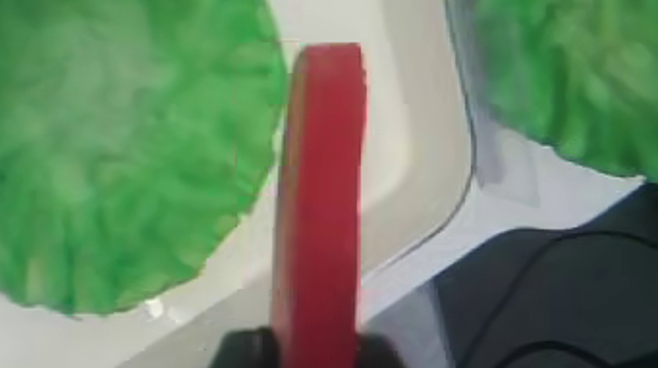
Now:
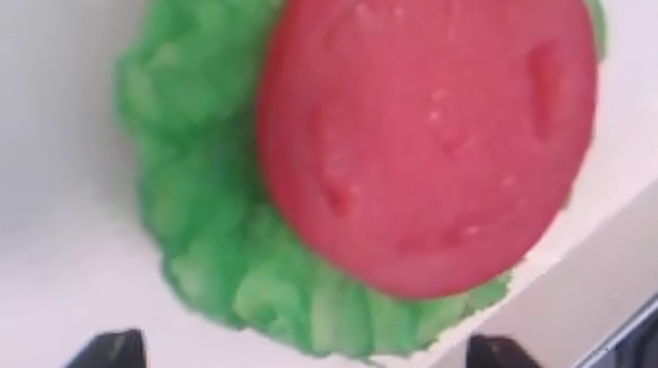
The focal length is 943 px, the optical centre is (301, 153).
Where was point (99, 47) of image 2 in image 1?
out of view
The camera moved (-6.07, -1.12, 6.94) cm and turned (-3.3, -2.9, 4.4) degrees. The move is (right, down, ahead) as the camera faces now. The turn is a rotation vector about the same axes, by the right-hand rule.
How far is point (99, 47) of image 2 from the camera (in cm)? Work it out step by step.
Match in image 1: out of view, so can't triangulate
Depth ≈ 17.9 cm
